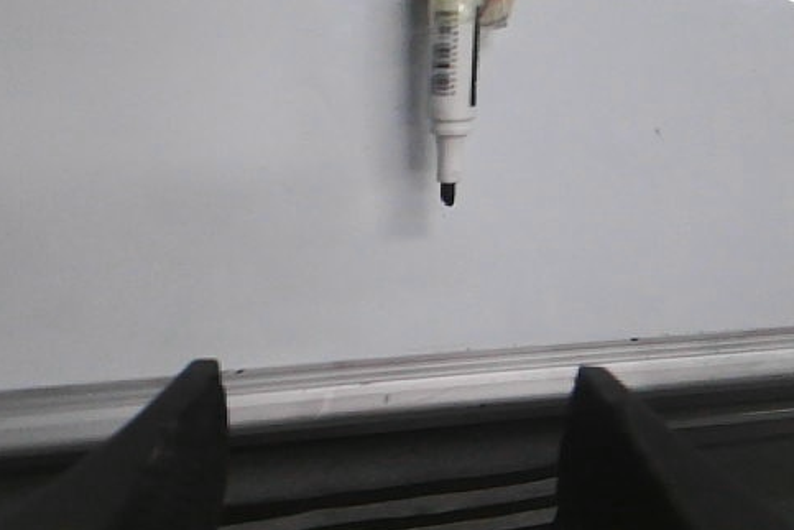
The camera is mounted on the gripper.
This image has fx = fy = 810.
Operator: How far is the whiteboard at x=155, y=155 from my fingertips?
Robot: approximately 15.4 cm
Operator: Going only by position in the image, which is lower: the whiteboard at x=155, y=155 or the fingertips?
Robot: the fingertips
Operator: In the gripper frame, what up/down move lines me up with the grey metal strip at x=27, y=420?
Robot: down 8.4 cm
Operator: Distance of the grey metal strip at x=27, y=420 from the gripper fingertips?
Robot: approximately 18.4 cm
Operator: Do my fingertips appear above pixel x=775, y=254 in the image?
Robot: no
